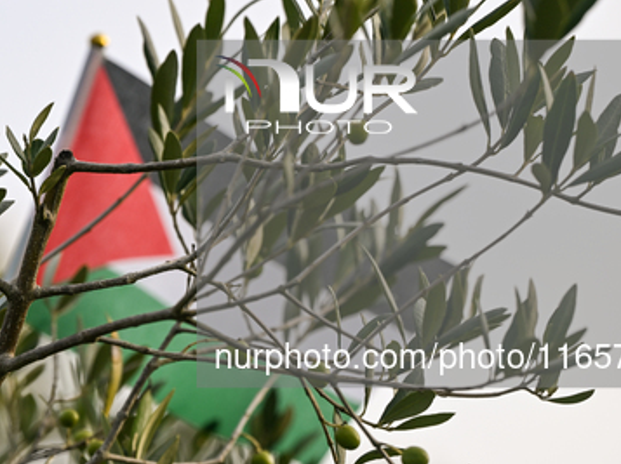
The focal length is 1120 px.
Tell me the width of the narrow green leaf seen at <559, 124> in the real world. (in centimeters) 1.4 centimeters
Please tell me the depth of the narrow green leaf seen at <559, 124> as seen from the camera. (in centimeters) 53.9 centimeters
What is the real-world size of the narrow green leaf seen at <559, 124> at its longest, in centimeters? 5.2 centimeters
